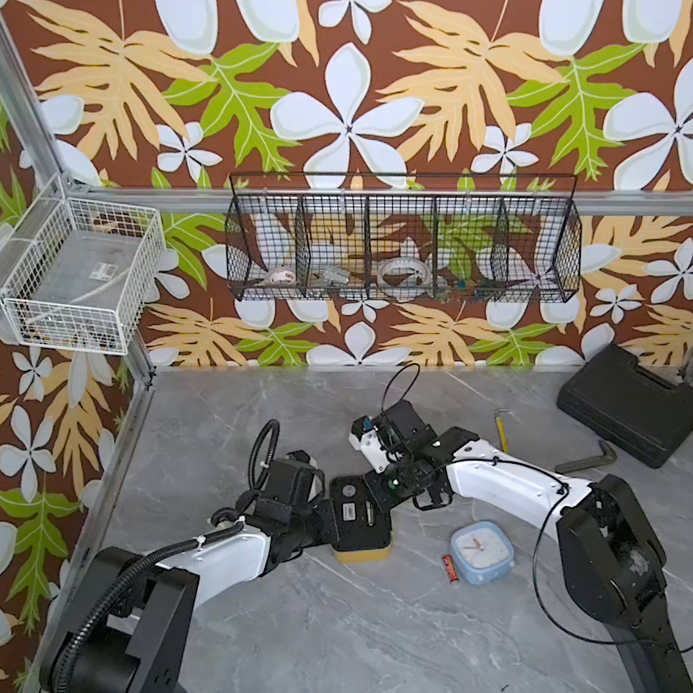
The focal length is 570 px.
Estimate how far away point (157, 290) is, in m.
1.11
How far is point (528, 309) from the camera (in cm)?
114.9
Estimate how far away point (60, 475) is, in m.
0.96
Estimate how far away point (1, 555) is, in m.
0.82
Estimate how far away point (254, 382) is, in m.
1.21
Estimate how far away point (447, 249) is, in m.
1.00
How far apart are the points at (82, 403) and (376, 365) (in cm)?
58.3
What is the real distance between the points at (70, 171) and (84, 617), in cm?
77.8
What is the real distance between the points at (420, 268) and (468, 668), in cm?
65.4
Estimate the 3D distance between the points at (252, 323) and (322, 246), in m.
0.26
